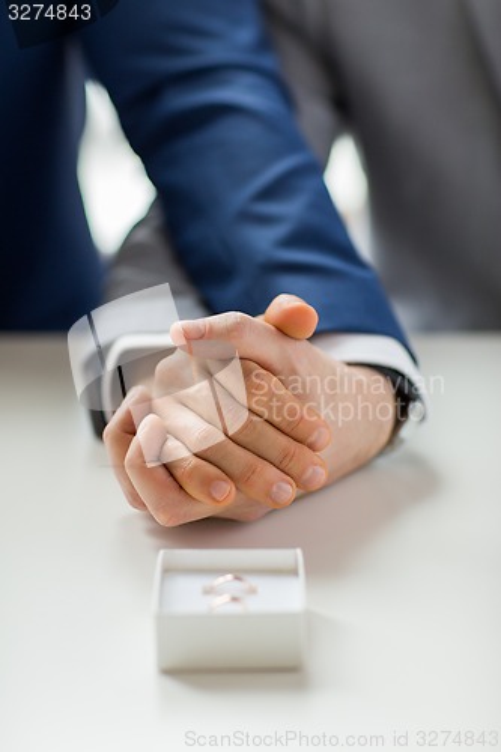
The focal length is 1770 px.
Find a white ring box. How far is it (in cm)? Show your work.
Pixel: (229, 609)
Opposite edges: (154, 611), (304, 606)
Span in pixels = √((304 − 154)² + (611 − 606)²) = 150 px
True span ≈ 6.0 cm
Distance = focal length × true span / span in pixels = 1770 × 6.0 / 150 = 70.8 cm
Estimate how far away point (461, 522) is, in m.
0.81
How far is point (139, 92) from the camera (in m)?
1.01
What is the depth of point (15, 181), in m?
0.99
